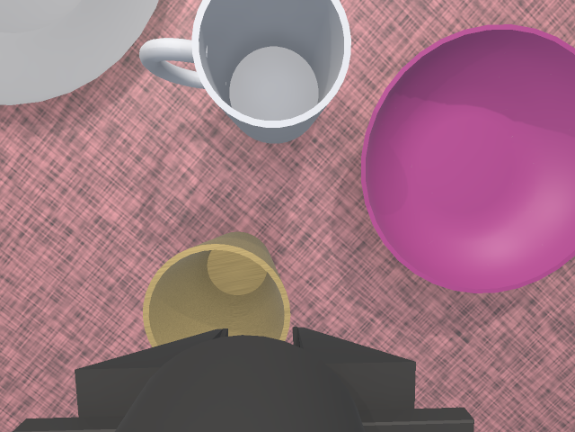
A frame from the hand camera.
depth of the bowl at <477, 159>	25.7 centimetres.
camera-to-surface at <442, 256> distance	25.3 centimetres.
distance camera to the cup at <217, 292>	25.9 centimetres.
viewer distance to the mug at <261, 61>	24.4 centimetres.
